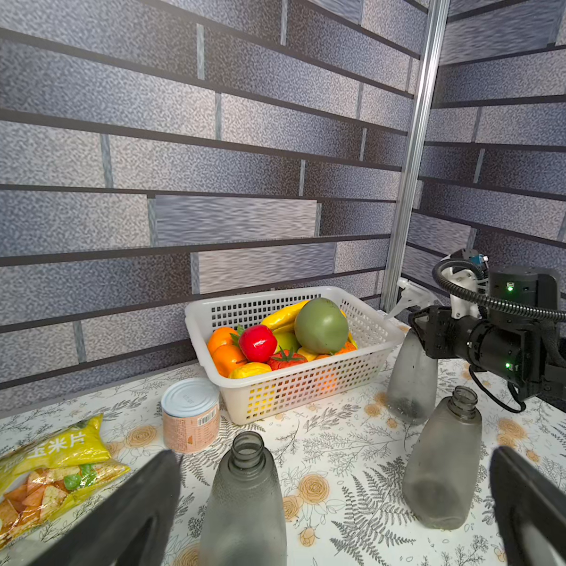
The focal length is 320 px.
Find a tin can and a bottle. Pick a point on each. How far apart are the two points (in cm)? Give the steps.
Tin can: at (189, 402), depth ≈ 43.3 cm
Bottle: at (242, 533), depth ≈ 25.1 cm
Offset across the image ≈ 12.7 cm
Depth offset = 43.3 - 25.1 = 18.2 cm
Distance = √(offset across the image² + depth offset²) = √(12.7² + 18.2²) = 22.2 cm
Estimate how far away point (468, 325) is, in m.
0.42
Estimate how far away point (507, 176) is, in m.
0.71
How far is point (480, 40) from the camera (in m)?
0.73
